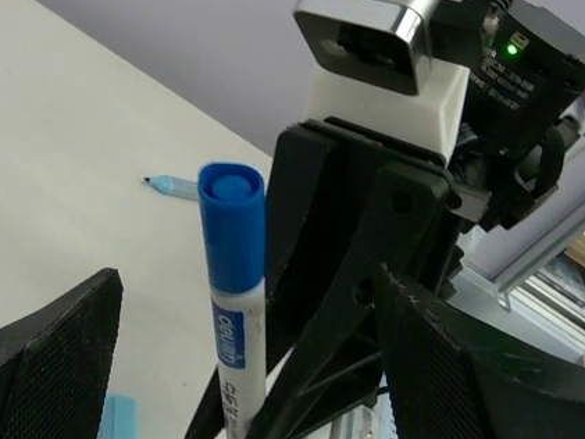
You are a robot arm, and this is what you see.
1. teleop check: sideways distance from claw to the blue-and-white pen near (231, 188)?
My estimate is 0.2cm left.
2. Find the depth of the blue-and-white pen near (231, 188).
The camera is 12.0cm from the blue-and-white pen near (231, 188).
